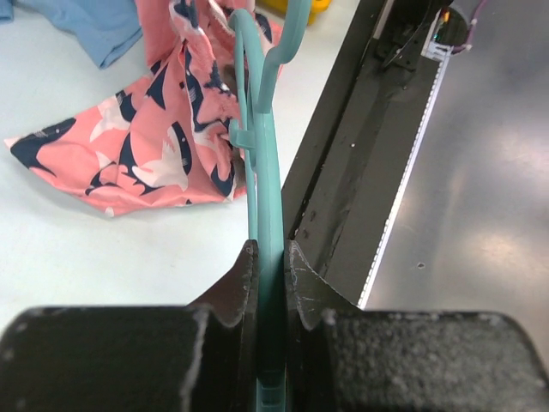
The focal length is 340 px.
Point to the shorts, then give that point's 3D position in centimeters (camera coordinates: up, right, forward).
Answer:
(147, 154), at (7.2, -17.5, 44.8)

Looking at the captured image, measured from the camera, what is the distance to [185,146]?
45.5cm

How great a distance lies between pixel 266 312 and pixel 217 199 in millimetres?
344

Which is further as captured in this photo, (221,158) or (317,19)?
(317,19)

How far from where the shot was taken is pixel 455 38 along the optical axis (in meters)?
0.55

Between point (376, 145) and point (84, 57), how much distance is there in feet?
1.47

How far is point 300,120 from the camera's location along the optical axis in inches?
19.84

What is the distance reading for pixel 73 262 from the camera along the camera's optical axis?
1.434 ft

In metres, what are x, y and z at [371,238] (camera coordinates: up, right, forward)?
(-0.043, 0.135, 0.482)

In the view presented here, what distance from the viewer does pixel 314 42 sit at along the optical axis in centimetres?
52.6

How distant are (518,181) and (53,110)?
27.69 inches

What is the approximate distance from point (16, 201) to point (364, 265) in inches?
18.93

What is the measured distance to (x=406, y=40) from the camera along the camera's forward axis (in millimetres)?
529

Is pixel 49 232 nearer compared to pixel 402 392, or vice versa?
pixel 402 392

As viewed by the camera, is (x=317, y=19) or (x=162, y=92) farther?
(x=317, y=19)

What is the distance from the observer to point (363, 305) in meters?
0.47

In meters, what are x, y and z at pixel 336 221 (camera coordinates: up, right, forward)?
(-0.019, 0.085, 0.481)

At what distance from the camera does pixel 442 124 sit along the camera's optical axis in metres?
0.52

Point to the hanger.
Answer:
(267,197)
